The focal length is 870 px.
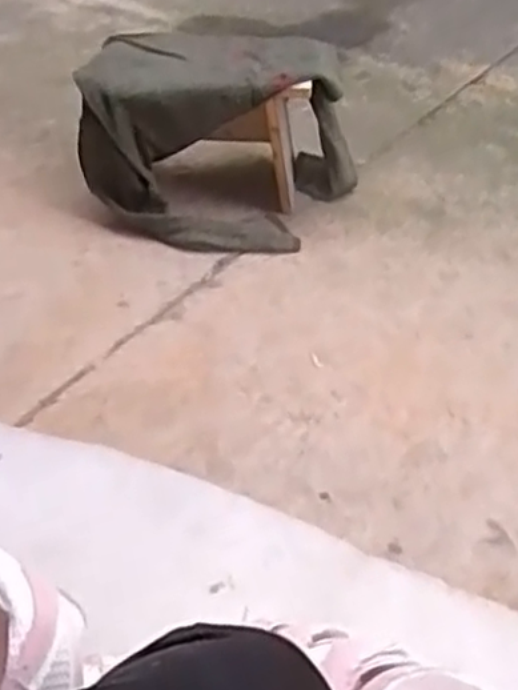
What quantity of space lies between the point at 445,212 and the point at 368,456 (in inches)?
21.51

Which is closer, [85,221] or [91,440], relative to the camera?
[91,440]

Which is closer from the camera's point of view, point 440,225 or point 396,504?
point 396,504

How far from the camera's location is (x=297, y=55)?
1292 mm

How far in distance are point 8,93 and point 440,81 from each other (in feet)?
2.882

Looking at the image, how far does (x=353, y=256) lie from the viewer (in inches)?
52.07

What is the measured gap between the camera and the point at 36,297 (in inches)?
49.70

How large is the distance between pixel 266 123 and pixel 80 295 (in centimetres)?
37.5

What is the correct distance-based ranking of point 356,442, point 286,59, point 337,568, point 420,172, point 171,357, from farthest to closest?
point 420,172 → point 286,59 → point 171,357 → point 356,442 → point 337,568

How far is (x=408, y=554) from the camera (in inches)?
36.54

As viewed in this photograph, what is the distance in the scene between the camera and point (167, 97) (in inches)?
49.70

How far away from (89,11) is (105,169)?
954mm

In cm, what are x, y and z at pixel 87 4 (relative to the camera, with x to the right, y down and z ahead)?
(-43.1, -85.2, 211.4)

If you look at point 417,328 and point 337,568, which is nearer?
point 337,568

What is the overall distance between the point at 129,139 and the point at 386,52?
823mm

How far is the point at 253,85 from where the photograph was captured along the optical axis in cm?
125.6

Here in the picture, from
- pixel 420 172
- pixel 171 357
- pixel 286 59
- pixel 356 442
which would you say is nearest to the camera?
pixel 356 442

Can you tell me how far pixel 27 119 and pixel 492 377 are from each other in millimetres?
1009

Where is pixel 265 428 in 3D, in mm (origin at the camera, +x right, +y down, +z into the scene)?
(8, 99, 1057)

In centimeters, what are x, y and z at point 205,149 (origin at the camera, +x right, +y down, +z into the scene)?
(-9.3, -34.2, 150.3)

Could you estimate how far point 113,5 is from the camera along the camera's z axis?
2128 millimetres

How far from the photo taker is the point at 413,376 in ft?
3.735

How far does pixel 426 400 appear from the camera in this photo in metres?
1.100
